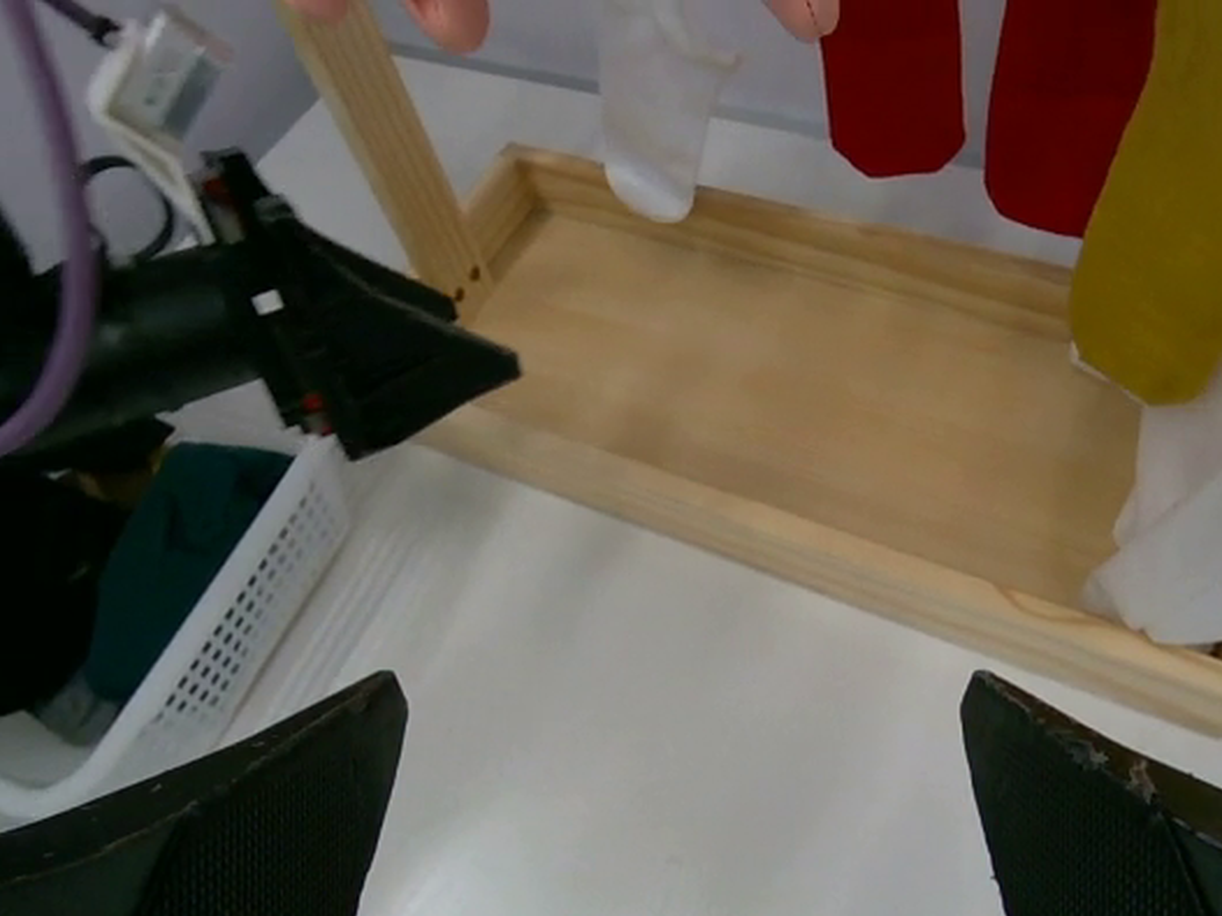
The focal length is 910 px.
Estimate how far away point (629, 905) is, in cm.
45.3
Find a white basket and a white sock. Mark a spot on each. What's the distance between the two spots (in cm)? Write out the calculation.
White basket: pixel (175, 720), depth ≈ 47.3 cm
White sock: pixel (664, 80), depth ≈ 48.4 cm
Offset across the image ≈ 42.7 cm
Depth offset = 48.4 - 47.3 = 1.1 cm
Total distance = sqrt(offset across the image^2 + depth offset^2) = sqrt(42.7^2 + 1.1^2) = 42.7 cm
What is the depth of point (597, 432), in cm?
59.3
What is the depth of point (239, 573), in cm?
46.0
